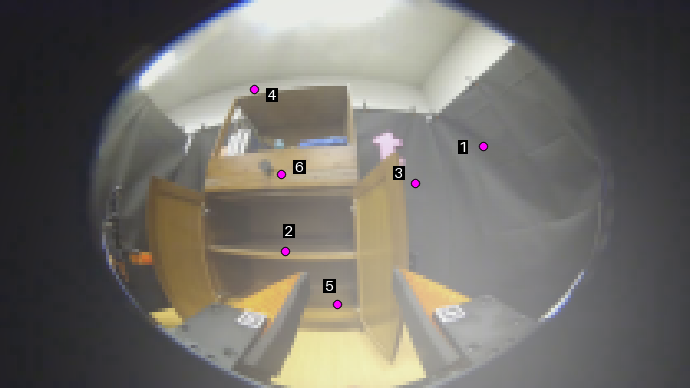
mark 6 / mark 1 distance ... 1087 mm
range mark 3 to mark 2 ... 892 mm
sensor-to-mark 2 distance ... 558 mm
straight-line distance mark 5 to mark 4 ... 3156 mm
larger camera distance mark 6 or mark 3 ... Mark 3
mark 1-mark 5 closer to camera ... Mark 5
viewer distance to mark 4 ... 1933 mm
